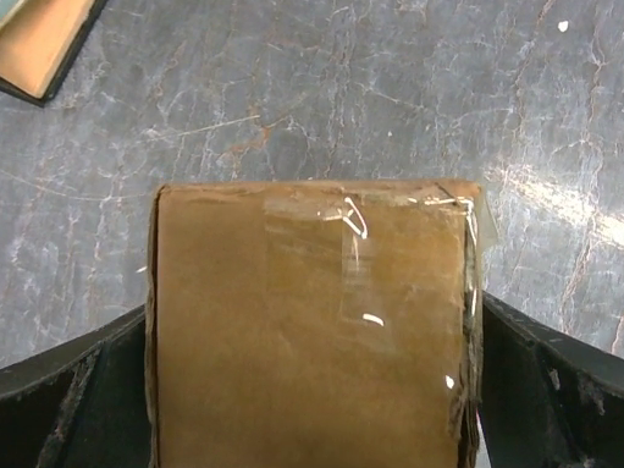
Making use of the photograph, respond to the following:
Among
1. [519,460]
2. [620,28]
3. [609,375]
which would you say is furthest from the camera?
[620,28]

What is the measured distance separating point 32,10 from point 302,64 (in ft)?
0.633

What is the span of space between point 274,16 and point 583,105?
0.221 m

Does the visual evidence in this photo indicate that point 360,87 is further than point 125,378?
Yes

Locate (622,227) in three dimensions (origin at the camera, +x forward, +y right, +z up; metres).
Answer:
(0.315, 0.210, 0.004)

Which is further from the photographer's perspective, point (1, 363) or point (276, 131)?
point (1, 363)

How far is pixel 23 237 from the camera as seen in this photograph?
0.361m

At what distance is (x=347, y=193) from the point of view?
0.101 m

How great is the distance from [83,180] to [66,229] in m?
0.038

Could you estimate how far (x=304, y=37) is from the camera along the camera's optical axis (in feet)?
1.103

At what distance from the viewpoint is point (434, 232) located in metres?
0.099

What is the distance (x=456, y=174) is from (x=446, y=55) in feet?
0.267

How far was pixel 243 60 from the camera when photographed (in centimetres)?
34.1

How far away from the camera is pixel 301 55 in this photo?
33.7 centimetres

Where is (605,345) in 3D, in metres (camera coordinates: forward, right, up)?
(0.317, 0.200, -0.076)

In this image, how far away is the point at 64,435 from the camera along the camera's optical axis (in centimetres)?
8.3

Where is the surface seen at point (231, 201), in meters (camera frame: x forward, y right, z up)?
(0.103, -0.017, 0.007)

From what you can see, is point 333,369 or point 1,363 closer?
point 333,369

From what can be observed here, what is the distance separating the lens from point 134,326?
111mm

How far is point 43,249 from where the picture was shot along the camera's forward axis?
0.359 metres

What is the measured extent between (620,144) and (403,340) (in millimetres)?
298

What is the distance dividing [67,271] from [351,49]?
261 mm

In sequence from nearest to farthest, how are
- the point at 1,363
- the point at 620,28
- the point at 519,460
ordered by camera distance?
the point at 519,460, the point at 620,28, the point at 1,363
